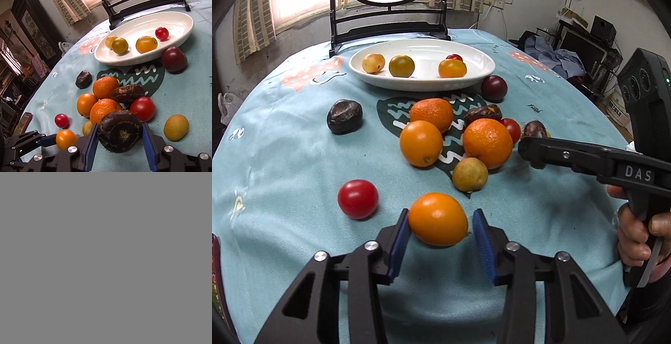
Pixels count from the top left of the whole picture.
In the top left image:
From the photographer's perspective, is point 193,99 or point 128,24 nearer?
point 193,99

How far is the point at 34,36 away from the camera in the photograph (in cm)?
154.8

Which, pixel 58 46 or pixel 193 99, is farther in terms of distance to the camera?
pixel 58 46

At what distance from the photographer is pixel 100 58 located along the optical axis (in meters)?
0.28

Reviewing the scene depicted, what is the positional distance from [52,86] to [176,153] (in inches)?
17.07

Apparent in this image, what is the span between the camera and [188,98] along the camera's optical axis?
0.12 m

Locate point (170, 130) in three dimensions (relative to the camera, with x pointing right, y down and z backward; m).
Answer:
(0.061, 0.043, -0.099)

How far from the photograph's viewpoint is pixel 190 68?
152 mm

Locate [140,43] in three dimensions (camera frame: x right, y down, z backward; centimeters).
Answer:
(6.0, -7.6, -20.2)

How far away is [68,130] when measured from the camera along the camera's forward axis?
17.6 cm

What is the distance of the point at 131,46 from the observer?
0.29 m

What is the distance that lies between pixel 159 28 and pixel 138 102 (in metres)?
0.18

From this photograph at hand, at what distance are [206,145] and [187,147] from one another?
0.068ft

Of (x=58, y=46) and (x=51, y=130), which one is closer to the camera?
(x=51, y=130)

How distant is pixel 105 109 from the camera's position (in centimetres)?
14.3

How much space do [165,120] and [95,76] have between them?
19.8 centimetres

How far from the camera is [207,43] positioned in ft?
0.52
